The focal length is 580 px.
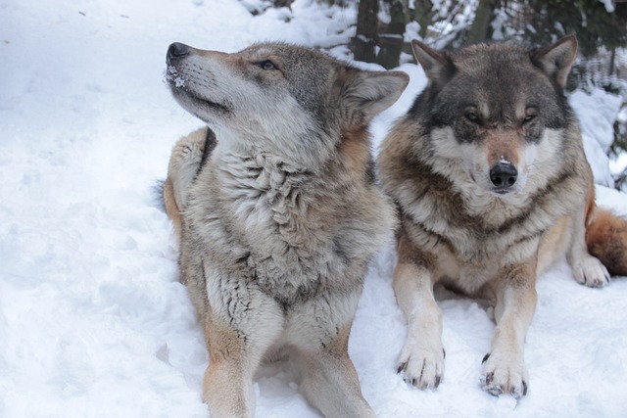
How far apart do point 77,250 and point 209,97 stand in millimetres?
1461

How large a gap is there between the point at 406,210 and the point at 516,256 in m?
0.82

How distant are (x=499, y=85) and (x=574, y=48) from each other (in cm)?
67

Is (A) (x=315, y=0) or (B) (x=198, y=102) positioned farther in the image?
(A) (x=315, y=0)

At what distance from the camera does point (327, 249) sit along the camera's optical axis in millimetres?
3053

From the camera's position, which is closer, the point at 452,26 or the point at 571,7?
the point at 571,7

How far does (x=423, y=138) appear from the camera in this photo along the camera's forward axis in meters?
3.98

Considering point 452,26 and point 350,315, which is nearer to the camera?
point 350,315

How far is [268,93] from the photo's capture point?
308cm

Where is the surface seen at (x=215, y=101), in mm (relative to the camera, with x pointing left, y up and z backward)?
(504, 552, -2971)

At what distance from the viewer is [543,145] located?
374 cm

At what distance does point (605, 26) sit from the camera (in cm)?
716

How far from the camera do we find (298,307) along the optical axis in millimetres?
3047

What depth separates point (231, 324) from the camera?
2943 millimetres

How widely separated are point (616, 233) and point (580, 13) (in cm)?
361

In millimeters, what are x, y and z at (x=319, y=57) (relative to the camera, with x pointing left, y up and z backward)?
(-36, 866, -3309)

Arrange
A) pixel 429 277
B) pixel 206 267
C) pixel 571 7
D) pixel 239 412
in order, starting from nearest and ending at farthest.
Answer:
1. pixel 239 412
2. pixel 206 267
3. pixel 429 277
4. pixel 571 7

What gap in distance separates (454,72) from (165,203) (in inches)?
99.1

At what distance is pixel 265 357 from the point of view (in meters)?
3.29

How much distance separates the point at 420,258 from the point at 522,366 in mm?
1054

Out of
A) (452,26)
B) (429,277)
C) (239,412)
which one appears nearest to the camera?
(239,412)

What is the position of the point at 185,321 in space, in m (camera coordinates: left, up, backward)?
(0.77, -0.68, -3.51)

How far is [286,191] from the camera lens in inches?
116
